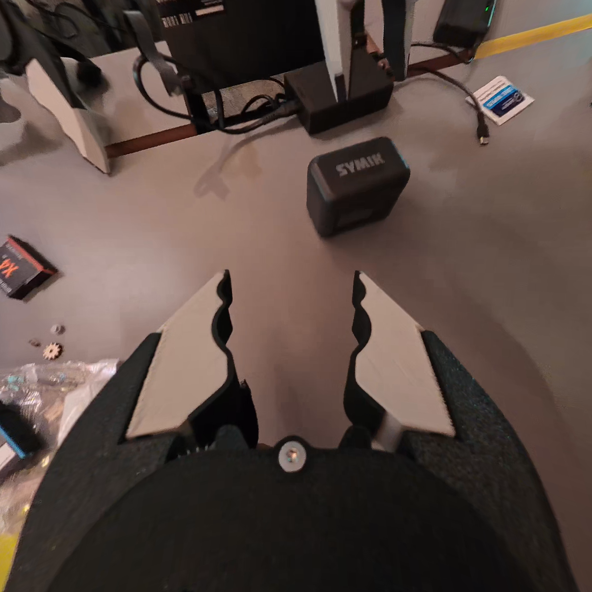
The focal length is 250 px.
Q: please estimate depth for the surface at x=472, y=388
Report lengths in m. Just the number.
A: 0.070
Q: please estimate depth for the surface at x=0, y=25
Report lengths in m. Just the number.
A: 0.204
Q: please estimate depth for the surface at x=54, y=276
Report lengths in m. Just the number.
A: 0.237
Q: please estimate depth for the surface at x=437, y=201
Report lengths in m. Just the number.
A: 0.252
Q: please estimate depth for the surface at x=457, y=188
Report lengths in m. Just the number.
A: 0.256
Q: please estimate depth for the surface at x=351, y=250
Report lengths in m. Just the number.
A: 0.239
